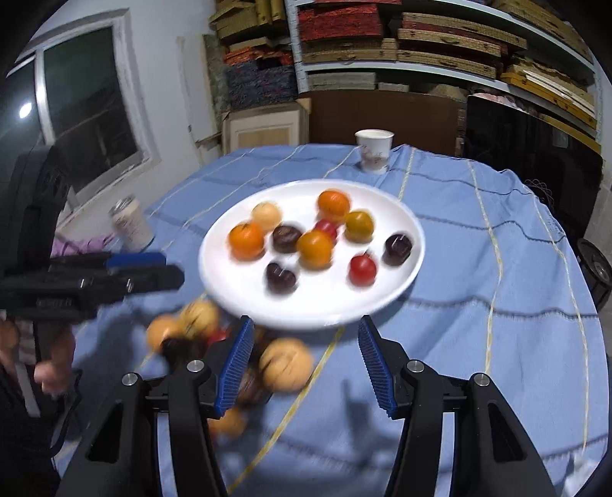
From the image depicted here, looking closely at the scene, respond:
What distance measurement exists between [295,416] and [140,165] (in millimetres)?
1503

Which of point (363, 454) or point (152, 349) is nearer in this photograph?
point (363, 454)

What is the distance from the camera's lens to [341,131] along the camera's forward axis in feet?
3.96

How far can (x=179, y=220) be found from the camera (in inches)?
15.78

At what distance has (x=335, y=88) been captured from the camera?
44.38 inches

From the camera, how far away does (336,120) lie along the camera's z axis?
118.3 centimetres

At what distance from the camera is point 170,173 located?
4.154 feet

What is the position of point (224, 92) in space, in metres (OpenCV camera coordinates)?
(-0.590, -1.151, 1.383)

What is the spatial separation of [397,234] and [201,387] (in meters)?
0.23

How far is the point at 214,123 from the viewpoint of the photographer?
4.690ft

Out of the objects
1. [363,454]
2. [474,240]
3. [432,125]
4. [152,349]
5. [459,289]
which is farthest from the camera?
[432,125]

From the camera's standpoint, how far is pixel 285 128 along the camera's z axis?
1.28m

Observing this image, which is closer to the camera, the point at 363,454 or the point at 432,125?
the point at 363,454

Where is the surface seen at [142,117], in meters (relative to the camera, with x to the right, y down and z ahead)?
(-0.959, -0.789, 0.988)

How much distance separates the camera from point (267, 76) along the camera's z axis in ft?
4.08

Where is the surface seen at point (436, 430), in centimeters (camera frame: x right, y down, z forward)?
(3.6, 4.9, 4.3)

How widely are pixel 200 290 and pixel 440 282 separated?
27.5 centimetres

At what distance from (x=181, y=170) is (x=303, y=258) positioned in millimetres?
1446

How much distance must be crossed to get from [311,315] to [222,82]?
1.80 m

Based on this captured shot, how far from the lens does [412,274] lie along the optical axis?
19.6 centimetres

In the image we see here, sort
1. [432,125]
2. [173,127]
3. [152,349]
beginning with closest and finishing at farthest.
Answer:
[152,349] < [432,125] < [173,127]

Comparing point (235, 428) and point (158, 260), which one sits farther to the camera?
point (158, 260)

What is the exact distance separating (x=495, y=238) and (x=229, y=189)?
48.6 centimetres
